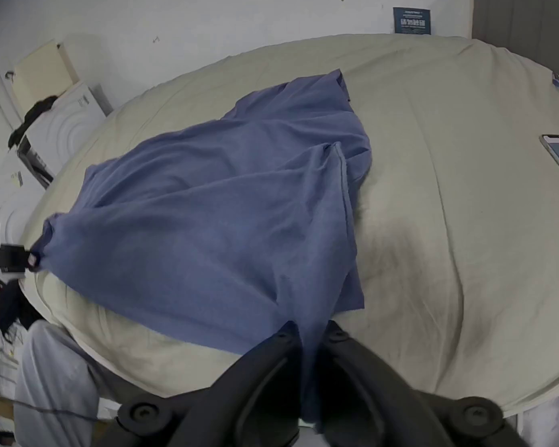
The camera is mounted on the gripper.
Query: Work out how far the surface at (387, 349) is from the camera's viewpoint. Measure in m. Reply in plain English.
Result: Estimated at 0.123 meters.
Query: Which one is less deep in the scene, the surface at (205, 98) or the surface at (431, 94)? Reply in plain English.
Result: The surface at (431, 94) is closer to the camera.
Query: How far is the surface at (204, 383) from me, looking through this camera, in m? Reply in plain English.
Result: The camera is 0.149 meters from the surface at (204, 383).
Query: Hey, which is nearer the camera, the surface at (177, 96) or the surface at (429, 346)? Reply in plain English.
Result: The nearer one is the surface at (429, 346).
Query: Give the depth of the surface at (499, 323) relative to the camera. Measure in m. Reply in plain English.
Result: Roughly 0.097 meters from the viewpoint.
